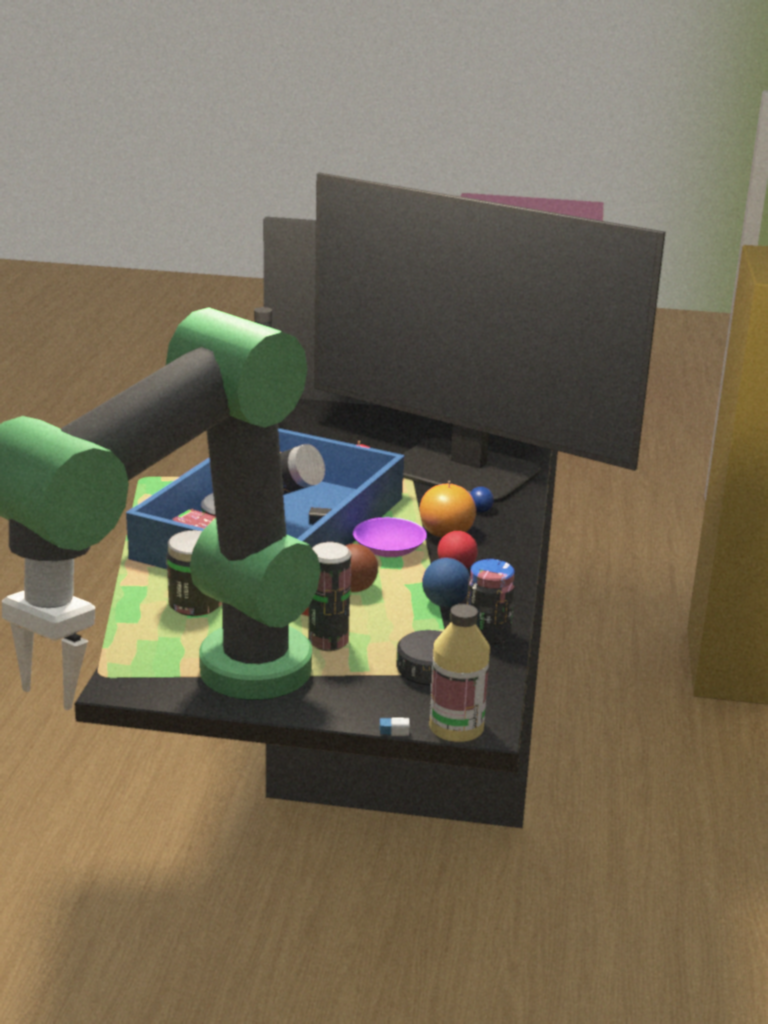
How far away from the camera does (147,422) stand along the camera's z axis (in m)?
1.456

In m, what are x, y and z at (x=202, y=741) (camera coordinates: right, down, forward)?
(-0.413, 0.522, 3.211)

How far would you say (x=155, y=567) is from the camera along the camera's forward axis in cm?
200.5

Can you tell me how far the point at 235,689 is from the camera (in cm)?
169.8

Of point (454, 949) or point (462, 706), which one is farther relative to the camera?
point (454, 949)

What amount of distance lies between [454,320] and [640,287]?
1.063 feet

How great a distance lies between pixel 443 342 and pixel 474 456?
19.8cm

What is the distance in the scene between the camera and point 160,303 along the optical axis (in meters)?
6.180

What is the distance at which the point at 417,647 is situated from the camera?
1.762m

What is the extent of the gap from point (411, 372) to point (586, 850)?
3.791 ft

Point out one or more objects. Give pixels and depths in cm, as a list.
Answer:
- ball (458, 548): 199.2 cm
- can (331, 599): 177.6 cm

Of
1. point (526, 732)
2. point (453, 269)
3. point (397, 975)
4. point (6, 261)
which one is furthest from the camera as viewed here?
point (6, 261)

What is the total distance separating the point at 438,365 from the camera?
229.3 centimetres

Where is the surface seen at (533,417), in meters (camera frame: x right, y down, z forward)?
(0.236, -0.149, 2.232)

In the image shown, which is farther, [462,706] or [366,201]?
[366,201]

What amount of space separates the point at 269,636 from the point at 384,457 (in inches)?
22.85

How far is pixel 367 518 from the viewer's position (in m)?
2.125

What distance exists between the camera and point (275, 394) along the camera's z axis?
5.078ft
